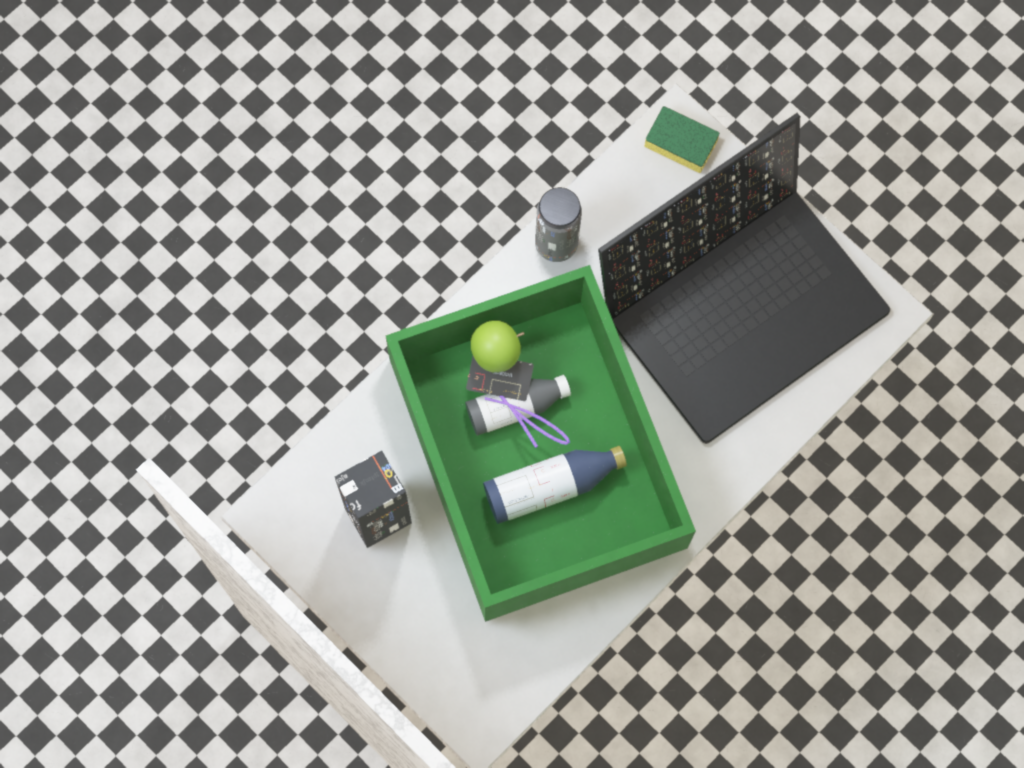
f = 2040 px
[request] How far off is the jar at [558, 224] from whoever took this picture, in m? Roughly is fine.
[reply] approx. 2.8 m
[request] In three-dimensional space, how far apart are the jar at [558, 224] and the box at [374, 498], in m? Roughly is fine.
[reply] approx. 0.5 m
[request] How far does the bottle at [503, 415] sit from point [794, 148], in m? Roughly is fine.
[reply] approx. 0.6 m
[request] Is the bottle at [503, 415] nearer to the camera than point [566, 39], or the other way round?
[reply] the bottle at [503, 415]
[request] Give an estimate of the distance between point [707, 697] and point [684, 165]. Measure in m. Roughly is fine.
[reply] approx. 1.0 m
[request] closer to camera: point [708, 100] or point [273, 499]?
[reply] point [273, 499]
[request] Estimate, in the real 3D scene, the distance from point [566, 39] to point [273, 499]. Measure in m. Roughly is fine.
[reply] approx. 1.3 m
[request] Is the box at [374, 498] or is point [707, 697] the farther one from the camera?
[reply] point [707, 697]
